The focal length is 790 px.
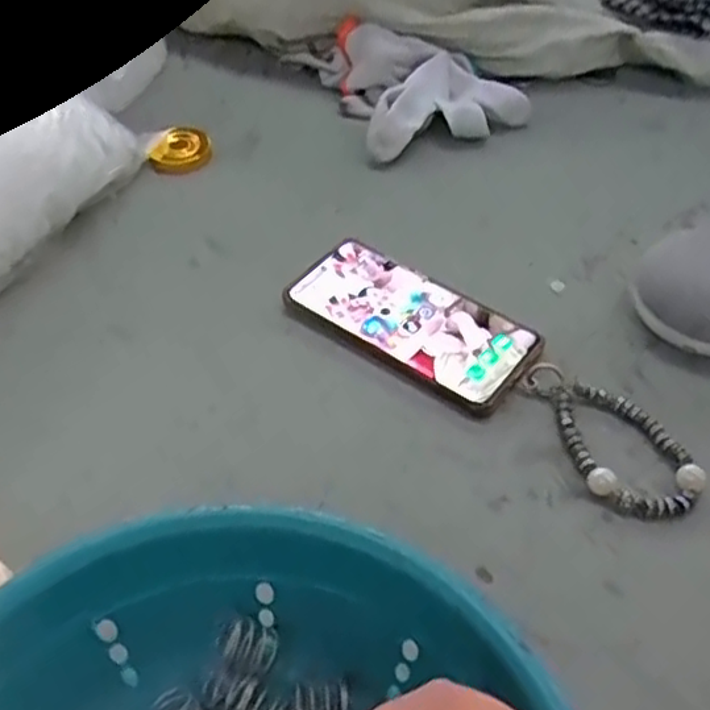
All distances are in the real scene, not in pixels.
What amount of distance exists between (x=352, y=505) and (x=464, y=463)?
0.071 m

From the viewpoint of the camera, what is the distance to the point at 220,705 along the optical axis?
351mm

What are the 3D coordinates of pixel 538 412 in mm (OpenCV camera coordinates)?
(114, 36, 489)

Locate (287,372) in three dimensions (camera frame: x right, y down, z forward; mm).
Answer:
(-43, 11, 510)

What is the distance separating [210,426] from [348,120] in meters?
0.336

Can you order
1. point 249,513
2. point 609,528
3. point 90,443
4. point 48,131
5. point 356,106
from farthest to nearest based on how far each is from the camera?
1. point 356,106
2. point 48,131
3. point 90,443
4. point 609,528
5. point 249,513

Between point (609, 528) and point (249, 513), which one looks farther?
point (609, 528)

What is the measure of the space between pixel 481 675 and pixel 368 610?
2.21 inches

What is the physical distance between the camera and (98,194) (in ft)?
2.056

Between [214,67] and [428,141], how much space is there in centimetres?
24.0

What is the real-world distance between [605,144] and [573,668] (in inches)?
17.63

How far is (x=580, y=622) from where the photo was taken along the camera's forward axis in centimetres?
40.1

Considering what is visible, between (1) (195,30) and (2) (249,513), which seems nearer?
(2) (249,513)

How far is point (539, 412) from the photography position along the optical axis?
48.9cm

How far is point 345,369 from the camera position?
0.506 metres

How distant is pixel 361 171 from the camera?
0.649 m

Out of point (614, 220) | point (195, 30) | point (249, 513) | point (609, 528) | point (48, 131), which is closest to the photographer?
point (249, 513)

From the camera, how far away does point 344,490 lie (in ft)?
1.495

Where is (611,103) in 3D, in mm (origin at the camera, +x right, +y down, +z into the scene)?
(237, -232, 721)

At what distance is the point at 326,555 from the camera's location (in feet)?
1.113

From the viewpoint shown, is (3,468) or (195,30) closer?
(3,468)

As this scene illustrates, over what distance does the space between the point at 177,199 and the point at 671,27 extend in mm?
496

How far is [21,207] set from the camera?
1.744ft
